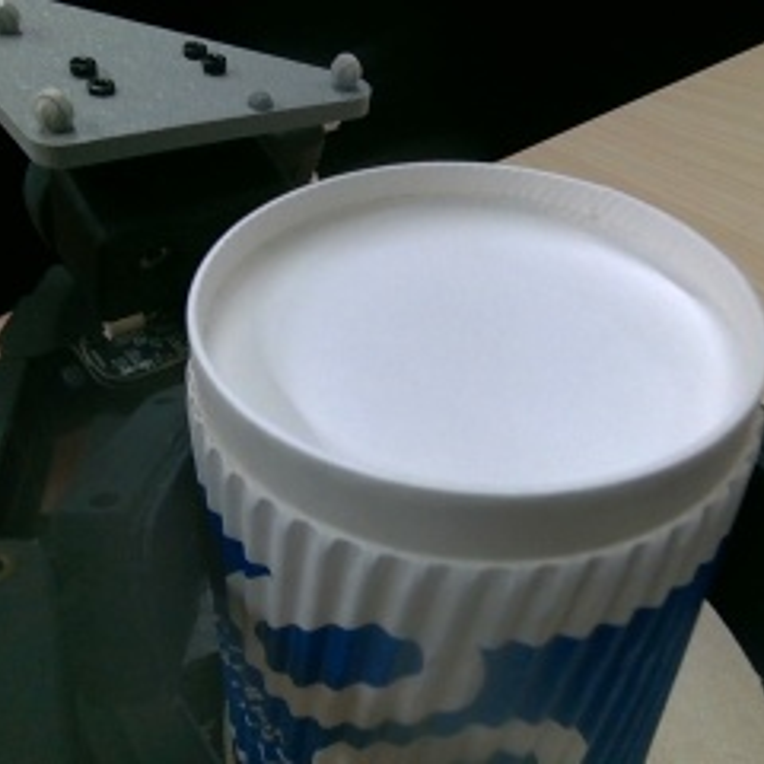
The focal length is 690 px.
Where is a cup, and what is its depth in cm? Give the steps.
Pixel: (479, 374)
Edges: (198, 463), (752, 463)
Size in pixels = 752 - 198 = 554 px
Physical size: about 5.5 cm
Depth = focal length * physical size / size in pixels = 690 * 5.5 / 554 = 6.9 cm
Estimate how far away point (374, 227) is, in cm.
8.6
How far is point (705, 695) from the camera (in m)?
0.187
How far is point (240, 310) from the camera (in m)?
0.075
